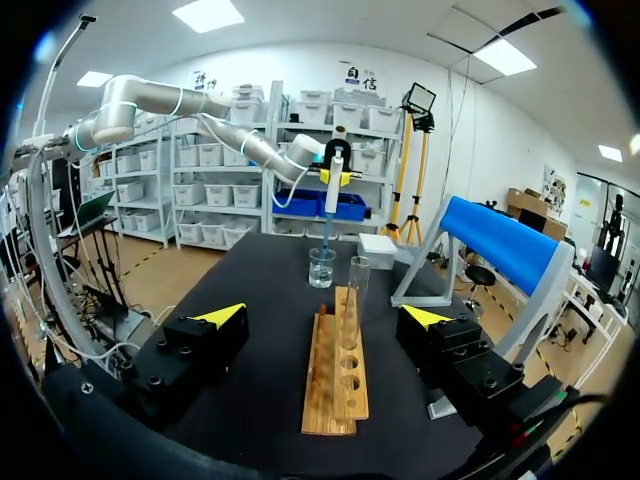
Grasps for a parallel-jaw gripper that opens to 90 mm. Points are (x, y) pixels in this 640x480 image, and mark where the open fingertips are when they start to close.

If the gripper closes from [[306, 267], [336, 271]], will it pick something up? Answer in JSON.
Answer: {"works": true}

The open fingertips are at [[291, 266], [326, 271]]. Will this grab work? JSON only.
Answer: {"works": false, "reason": "finger_hits_object"}

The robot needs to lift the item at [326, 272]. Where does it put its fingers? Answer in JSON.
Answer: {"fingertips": [[305, 268], [337, 272]]}

